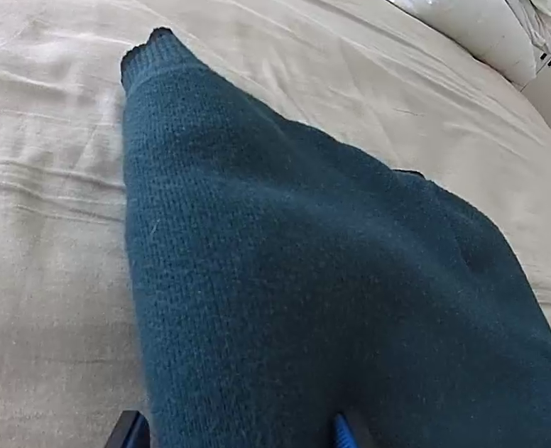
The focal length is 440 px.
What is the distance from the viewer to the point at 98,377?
0.124 m

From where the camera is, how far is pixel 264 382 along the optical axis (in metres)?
0.101

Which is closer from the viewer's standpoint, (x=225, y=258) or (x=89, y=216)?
(x=225, y=258)

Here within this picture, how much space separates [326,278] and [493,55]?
58.02 inches

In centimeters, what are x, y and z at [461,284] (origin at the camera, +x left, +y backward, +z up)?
(-9.9, -21.4, -2.8)

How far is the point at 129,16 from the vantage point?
12.00 inches

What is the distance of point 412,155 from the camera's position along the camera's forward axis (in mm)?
385

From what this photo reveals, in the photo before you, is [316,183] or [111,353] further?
[316,183]

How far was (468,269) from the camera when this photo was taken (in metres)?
0.233

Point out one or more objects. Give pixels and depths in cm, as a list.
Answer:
- sweater [307, 276]: 13.1 cm

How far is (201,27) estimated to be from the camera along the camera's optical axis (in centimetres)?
35.0

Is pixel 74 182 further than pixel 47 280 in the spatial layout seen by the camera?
Yes

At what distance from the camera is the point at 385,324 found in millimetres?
149

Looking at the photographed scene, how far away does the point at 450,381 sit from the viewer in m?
0.155

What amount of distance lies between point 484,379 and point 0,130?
0.800 feet

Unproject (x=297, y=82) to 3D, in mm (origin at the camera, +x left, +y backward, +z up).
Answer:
(-21, -362, 122)

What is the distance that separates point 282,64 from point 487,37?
1.180 metres

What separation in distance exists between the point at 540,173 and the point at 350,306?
67.1 centimetres
